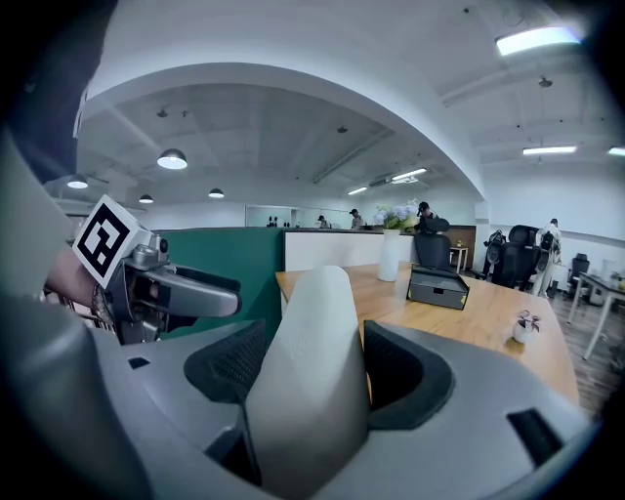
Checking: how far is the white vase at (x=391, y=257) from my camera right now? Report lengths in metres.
~0.624 m

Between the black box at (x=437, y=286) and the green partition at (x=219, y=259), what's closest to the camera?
the black box

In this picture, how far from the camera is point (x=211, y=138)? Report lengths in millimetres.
~2981 mm

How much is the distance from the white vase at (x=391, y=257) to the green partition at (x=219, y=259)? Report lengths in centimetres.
~80.7 cm

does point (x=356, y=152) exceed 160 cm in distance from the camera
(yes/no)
yes

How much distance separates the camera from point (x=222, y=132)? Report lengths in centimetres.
~284.8 cm

